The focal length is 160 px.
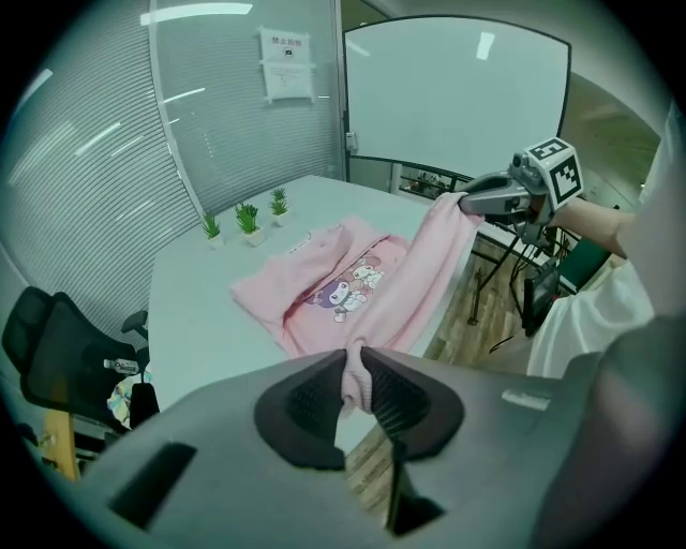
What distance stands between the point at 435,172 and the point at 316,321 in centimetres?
101.2

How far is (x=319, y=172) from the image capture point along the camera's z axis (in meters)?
1.123

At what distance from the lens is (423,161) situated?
78.9cm

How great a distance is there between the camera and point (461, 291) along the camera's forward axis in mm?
1175

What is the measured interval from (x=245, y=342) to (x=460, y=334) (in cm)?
122.1

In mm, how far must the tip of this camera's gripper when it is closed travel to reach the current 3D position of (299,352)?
178

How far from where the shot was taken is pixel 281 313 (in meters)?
0.272

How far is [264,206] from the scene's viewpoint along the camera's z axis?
676mm

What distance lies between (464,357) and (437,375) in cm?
116.0

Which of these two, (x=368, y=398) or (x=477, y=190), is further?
(x=477, y=190)

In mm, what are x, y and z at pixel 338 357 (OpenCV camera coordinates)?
(-7, 58, 101)

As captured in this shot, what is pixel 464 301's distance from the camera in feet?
3.623

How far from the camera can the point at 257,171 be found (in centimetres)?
79.0

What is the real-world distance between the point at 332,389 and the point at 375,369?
0.105ft

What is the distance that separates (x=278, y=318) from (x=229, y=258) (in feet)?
1.027

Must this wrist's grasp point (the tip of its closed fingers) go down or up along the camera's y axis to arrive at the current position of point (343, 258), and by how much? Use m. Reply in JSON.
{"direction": "up", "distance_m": 0.083}

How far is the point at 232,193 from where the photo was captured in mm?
744

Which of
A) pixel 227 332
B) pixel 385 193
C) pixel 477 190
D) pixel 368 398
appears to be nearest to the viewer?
pixel 368 398

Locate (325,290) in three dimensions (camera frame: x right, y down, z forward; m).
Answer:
(-0.047, 0.039, 0.333)

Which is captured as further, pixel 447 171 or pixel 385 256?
pixel 447 171

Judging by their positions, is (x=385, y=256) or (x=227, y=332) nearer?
(x=227, y=332)

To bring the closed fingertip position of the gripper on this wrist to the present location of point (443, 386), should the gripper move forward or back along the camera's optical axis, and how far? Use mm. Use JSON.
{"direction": "back", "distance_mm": 54}

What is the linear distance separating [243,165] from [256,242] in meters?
0.634

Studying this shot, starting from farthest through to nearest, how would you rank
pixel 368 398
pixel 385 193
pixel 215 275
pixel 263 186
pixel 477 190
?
pixel 263 186, pixel 385 193, pixel 215 275, pixel 477 190, pixel 368 398

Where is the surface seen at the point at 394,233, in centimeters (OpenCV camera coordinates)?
(14.3, -11.6, 47.5)

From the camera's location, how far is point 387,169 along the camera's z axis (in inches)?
72.85

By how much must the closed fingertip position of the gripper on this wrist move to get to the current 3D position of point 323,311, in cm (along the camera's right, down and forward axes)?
(-5.5, 2.3, 18.9)
